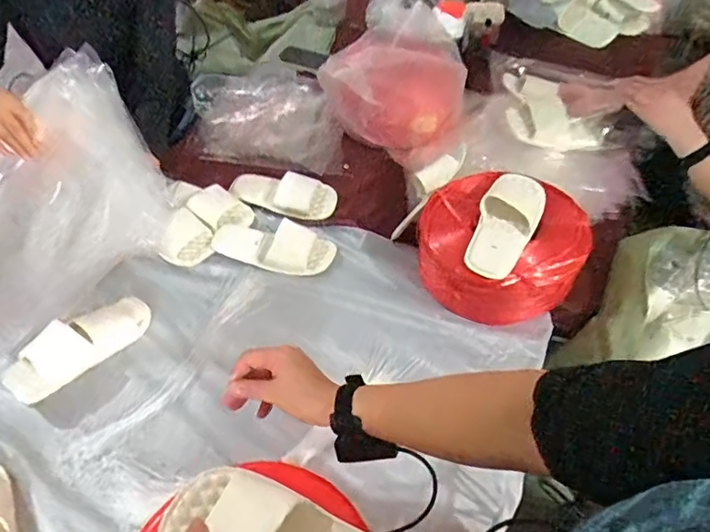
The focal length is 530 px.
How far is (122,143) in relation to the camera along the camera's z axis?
86.9cm

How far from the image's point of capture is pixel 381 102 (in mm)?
1173

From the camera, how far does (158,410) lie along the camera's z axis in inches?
33.76

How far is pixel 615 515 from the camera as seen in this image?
270 millimetres

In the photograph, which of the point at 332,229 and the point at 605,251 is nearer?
the point at 605,251

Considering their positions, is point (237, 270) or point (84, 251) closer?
point (84, 251)

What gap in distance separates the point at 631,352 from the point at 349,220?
23.69 inches

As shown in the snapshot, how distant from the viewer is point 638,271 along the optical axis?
0.97 metres

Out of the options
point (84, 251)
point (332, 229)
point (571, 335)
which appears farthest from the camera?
point (332, 229)

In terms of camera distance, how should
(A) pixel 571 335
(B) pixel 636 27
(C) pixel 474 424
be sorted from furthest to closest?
(B) pixel 636 27
(A) pixel 571 335
(C) pixel 474 424

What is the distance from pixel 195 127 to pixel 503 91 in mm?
735

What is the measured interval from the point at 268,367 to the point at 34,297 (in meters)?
0.61

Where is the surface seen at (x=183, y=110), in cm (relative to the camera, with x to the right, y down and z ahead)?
(-39.9, -36.2, 125.0)

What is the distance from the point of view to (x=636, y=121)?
3.366ft

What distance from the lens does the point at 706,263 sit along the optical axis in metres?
0.91

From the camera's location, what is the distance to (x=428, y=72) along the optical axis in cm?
118.4

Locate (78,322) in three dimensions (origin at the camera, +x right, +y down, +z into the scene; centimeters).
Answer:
(-46.7, 9.5, 91.5)

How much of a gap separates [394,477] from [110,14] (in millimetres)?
1068

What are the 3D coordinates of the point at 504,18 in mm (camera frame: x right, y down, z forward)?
(463, -766, 1631)

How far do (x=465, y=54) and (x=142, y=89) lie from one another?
2.929 ft

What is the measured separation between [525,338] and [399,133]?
535 millimetres

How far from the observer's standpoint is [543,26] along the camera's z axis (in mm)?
1566
